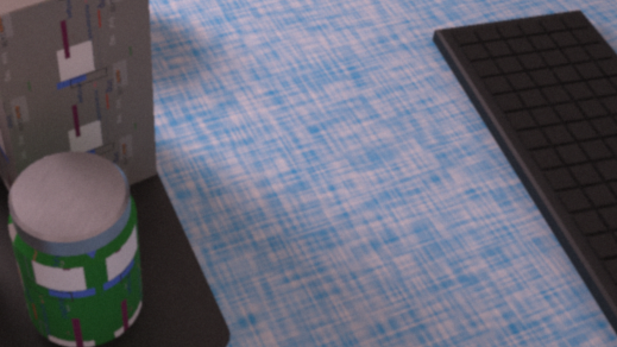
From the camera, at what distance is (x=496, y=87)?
66.1 centimetres

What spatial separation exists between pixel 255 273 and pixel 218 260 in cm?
2.5

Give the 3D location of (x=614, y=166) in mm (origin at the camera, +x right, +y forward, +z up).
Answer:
(206, 616, 5)

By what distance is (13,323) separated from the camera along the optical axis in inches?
19.95

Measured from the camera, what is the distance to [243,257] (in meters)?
0.556

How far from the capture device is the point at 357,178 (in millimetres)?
610

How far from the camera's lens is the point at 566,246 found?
1.899 feet

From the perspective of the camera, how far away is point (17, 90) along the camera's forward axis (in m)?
0.473

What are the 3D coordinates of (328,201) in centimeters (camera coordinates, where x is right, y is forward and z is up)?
(1.3, 59.4, -1.9)

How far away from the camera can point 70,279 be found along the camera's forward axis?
0.446 m

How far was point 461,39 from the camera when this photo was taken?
69.5 centimetres

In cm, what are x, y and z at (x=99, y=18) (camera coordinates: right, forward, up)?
(-11.4, 47.3, 8.4)

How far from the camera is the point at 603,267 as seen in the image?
1.840 ft
